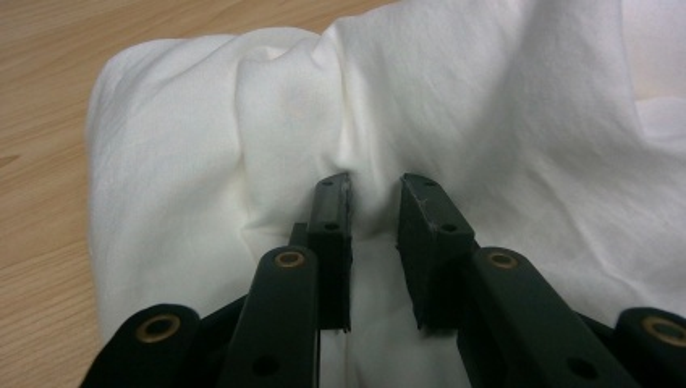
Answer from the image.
**Where along the depth axis is the spot at pixel (x=484, y=253), counting from the camera? Reply in plain English.**
2.9 in or so.

**So how far away from us is the cloth at (x=486, y=122) in this picture? Reply in plain English.**
Looks like 3.8 in.

**How far away from the viewer does the spot at pixel (x=397, y=33) sit? Reply in plain English.**
Somewhere near 4.1 in.

**quick q: the spot at pixel (x=452, y=290) farther from cam than the spot at pixel (x=369, y=223)?**
no

